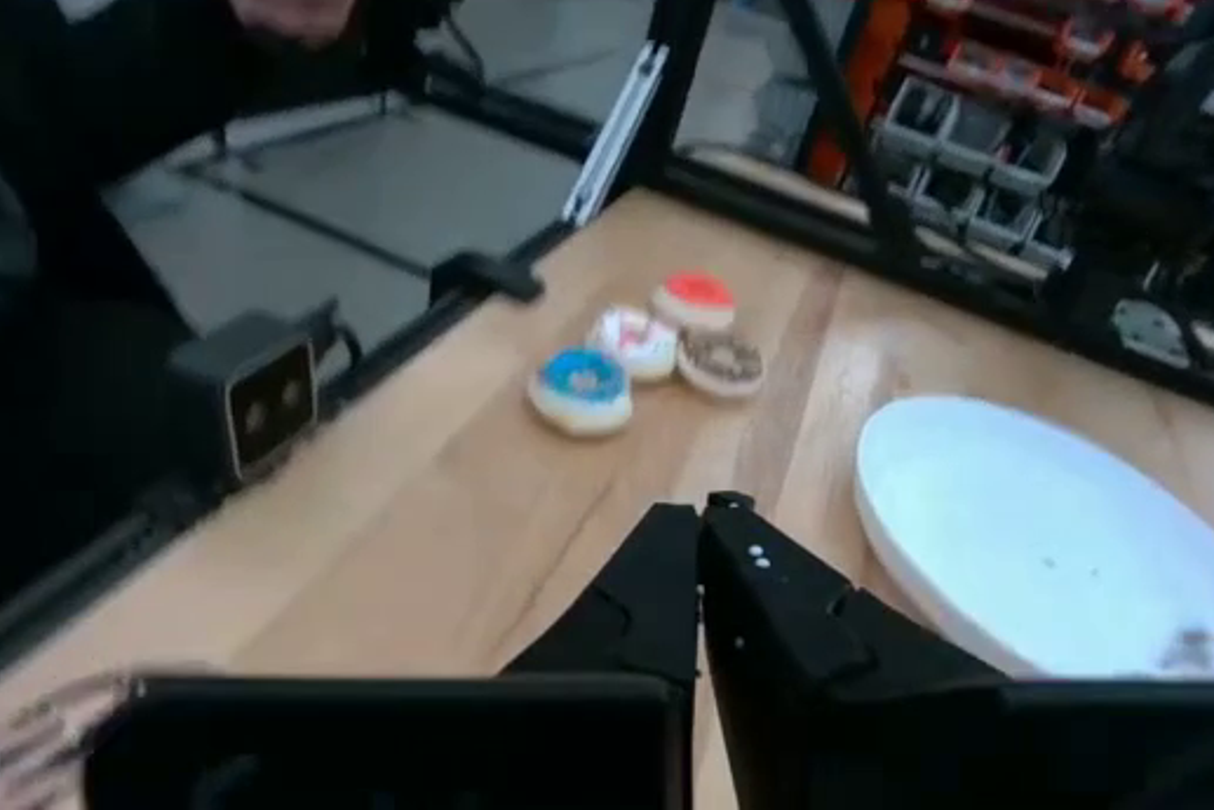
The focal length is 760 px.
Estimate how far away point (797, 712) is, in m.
0.064
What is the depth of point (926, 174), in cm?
203.8
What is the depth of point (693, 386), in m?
0.396
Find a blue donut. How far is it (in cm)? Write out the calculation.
Position in the image: (581, 374)
Endpoints: (542, 366), (625, 382)
Size in pixels = sqrt((625 - 542)^2 + (382 - 366)^2) = 85 px
True size: about 3.9 cm
Depth = focal length * true size / size in pixels = 760 * 3.9 / 85 = 34.9 cm
